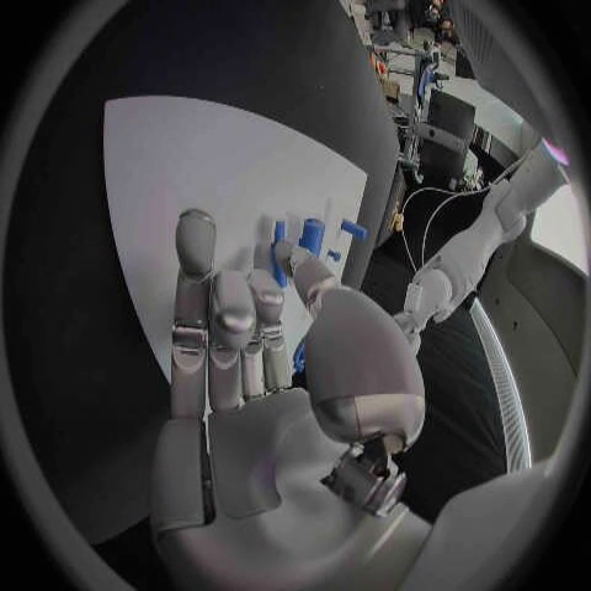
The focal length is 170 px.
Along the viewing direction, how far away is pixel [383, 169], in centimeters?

37.4 cm

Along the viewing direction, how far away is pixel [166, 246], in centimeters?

8.7 cm

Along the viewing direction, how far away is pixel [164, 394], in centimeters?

12.1 cm

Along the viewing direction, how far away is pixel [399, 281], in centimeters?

231.5 cm

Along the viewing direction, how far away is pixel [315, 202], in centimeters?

19.1 cm

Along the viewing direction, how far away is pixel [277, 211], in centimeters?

15.1 cm

